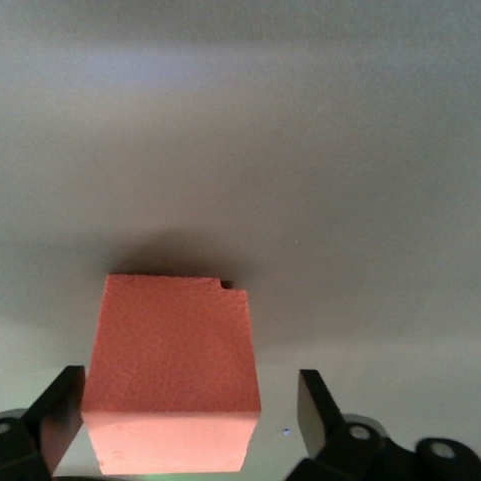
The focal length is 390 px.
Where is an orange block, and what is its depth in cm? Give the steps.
Position in the image: (171, 398)
Endpoints: (88, 374), (256, 374)
Size in pixels = 256 − 88 = 168 px
Actual size ≈ 5.8 cm
Distance from the camera = focal length × actual size / size in pixels = 390 × 5.8 / 168 = 13.5 cm
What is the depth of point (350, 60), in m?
0.108
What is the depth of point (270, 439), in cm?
30.6
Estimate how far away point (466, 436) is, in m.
0.326
